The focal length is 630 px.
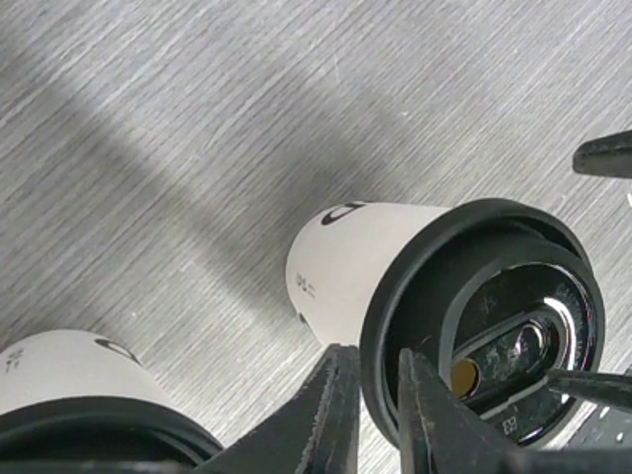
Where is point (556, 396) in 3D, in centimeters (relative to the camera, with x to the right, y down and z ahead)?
(7.6, 5.1, 18.9)

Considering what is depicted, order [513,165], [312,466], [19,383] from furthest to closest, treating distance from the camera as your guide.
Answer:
[513,165], [19,383], [312,466]

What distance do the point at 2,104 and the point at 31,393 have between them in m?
0.11

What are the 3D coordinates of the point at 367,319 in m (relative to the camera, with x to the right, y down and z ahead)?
(0.015, 0.024, 0.178)

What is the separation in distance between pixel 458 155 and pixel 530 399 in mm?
149

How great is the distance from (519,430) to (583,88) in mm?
214

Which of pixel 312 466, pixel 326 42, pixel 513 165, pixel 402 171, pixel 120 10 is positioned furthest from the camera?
pixel 513 165

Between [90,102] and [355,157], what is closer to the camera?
[90,102]

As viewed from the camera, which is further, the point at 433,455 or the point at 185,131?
the point at 185,131

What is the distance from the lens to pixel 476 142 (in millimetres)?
308

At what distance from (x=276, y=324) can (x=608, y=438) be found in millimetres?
254

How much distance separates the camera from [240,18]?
0.26 m

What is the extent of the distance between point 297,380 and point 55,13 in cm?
17.5

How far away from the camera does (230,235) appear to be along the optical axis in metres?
0.27

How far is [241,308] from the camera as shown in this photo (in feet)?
0.91

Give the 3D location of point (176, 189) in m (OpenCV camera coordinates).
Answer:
(-0.054, -0.018, 0.257)

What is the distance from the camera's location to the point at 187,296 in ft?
0.87

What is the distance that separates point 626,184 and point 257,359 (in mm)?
237

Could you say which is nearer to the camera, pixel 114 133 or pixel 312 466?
pixel 312 466

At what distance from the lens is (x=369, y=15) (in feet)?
0.90

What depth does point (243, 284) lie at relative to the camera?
0.27 metres

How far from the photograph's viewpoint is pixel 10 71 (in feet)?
0.75

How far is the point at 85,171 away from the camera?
24.3cm
